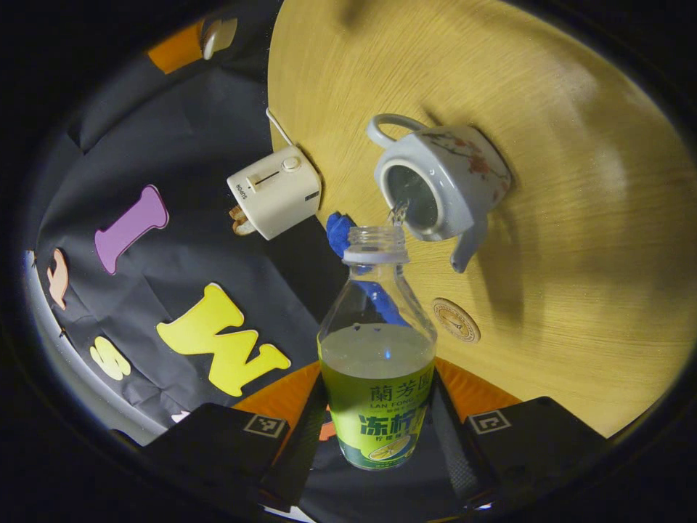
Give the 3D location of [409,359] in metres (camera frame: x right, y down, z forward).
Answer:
(0.025, 0.046, 0.086)

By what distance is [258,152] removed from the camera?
585 millimetres

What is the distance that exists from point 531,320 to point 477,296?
69 millimetres

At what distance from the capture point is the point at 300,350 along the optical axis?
613mm

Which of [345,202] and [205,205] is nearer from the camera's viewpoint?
[345,202]

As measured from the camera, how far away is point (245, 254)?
1.873ft

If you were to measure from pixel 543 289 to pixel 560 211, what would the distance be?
78 millimetres

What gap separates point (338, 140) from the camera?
10.45 inches

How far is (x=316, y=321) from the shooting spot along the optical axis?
0.626 metres

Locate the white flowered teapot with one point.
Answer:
[446,181]

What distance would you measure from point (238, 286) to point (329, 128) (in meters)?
0.488

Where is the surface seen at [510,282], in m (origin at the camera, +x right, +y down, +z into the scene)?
(0.138, 0.020, 0.164)

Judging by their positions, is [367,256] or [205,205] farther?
[205,205]

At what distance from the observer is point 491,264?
174 mm

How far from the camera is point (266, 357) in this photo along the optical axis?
0.588m

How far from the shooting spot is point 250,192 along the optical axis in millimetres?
359

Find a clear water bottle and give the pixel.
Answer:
(377,341)

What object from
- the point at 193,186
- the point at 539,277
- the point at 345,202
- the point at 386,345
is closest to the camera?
the point at 386,345

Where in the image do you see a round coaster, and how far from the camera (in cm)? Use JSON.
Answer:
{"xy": [455, 319], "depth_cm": 28.8}

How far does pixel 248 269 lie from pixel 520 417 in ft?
2.040
